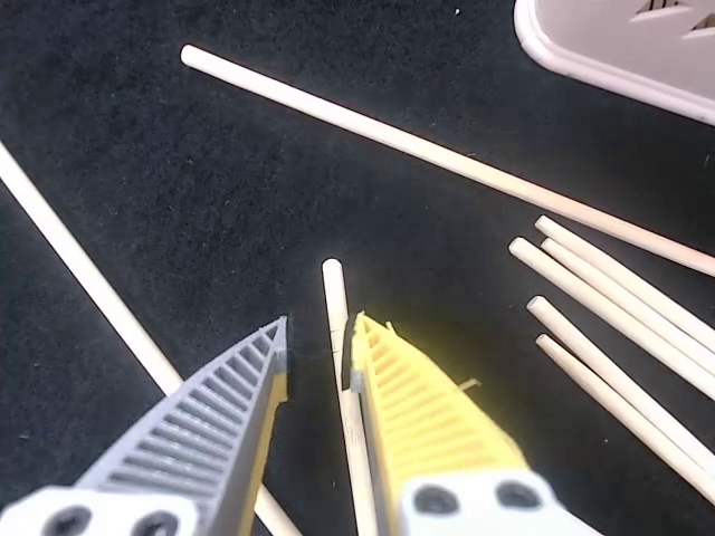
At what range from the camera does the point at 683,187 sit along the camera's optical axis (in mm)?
163

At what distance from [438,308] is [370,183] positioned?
0.142 feet

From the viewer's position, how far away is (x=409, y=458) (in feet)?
0.282

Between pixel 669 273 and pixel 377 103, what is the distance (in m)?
0.105

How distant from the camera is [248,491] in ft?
0.302

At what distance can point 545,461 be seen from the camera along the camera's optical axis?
0.146m

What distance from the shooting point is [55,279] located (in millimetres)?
145

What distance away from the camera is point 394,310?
150mm

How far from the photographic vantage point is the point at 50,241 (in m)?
0.146

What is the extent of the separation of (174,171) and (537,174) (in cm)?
11.2

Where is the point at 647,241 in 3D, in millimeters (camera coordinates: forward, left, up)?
(157, -93, 6)

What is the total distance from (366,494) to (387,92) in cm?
12.0

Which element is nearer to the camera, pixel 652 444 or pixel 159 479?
pixel 159 479

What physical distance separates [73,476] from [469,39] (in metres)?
0.176

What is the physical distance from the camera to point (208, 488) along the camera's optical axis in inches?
3.04

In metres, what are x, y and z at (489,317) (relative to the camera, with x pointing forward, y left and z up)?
(0.152, -0.043, -0.017)

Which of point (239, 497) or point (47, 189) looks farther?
point (47, 189)

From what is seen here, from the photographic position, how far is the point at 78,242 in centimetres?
14.7

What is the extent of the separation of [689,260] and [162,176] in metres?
0.163

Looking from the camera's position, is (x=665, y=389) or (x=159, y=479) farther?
(x=665, y=389)

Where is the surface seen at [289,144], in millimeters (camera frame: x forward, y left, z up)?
(157, 17, 36)
